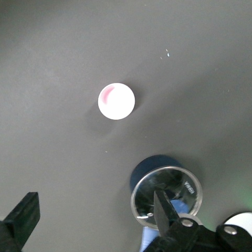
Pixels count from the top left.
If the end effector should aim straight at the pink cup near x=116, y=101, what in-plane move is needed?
In the wrist camera view, aligning the jaws with the pink cup near x=116, y=101 takes a move of 2.2 cm right and 9.6 cm up.

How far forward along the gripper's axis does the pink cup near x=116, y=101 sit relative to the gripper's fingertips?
The axial distance from the jaws to the pink cup near x=116, y=101 is 27.5 cm.

